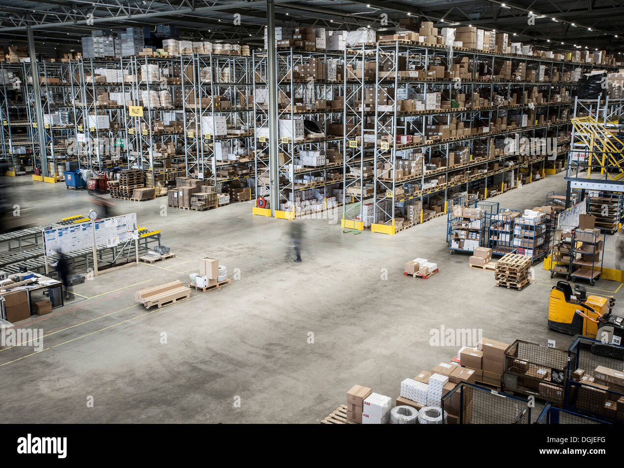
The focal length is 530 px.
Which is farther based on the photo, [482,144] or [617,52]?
[617,52]

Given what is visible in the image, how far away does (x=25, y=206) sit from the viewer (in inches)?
809

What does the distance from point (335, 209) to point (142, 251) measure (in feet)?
25.5

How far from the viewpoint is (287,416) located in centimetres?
718

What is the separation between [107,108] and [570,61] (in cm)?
2432

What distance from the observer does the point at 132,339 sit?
9.58 metres

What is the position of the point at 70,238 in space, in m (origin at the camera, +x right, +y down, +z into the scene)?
(-5.56, 0.10, 12.31)

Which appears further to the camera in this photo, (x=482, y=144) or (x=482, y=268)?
(x=482, y=144)

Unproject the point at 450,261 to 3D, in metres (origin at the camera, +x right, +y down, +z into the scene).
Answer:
(3.65, 0.72, 14.06)

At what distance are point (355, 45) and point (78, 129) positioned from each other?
16.0m

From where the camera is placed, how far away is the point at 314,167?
64.0 ft

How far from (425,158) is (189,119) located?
431 inches

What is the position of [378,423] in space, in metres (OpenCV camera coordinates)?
(0.81, 2.30, 6.51)

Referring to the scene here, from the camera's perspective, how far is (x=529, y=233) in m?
13.6

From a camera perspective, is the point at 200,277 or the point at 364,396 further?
the point at 200,277

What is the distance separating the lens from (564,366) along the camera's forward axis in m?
7.80

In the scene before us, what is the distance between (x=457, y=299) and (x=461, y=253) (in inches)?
143

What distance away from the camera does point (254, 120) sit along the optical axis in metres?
20.8

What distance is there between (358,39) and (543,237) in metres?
10.1

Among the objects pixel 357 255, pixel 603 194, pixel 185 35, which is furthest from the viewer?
pixel 185 35

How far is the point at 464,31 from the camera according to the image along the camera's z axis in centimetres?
1941

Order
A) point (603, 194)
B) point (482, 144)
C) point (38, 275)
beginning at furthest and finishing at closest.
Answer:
point (482, 144) > point (603, 194) > point (38, 275)

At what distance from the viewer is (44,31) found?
95.6ft
